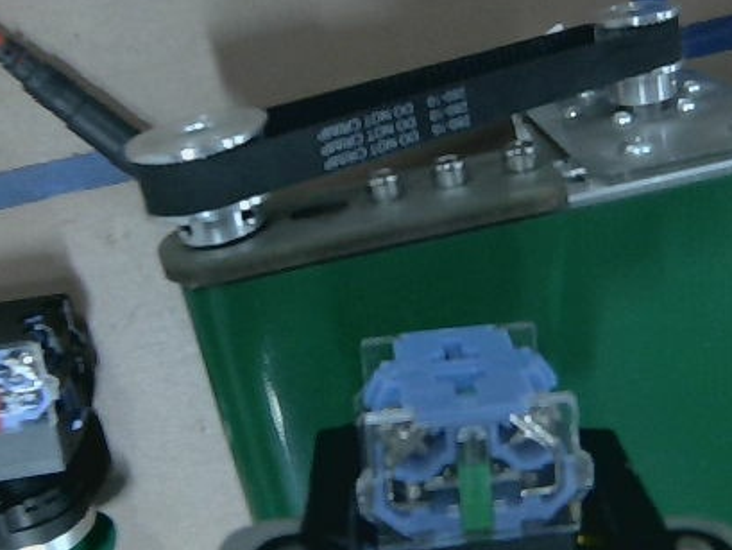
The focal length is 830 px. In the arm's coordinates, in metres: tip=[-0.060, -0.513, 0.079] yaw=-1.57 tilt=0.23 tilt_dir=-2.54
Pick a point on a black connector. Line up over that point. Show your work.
Black connector: at (86, 115)
Spot straight below the gripper: (464, 478)
Error right in the image ~ -0.082 m
Error up in the image ~ 0.058 m
Image right, in the arm's axes = (cos(yaw), sin(yaw)) = (cos(-1.57), sin(-1.57)) = (0.001, -1.000)
Image up, in the arm's axes = (-sin(yaw), cos(yaw)) = (1.000, 0.001)
Move = error right * image right + error up * image up = -0.082 * (0.001, -1.000) + 0.058 * (1.000, 0.001) = (0.058, 0.082) m
Target = tip + move = (-0.060, -0.513) + (0.058, 0.082) = (-0.002, -0.431) m
Distance to move = sqrt(0.058**2 + 0.082**2) = 0.100 m
Lined up before the move (within 0.02 m)? 0.100 >= 0.02, so no
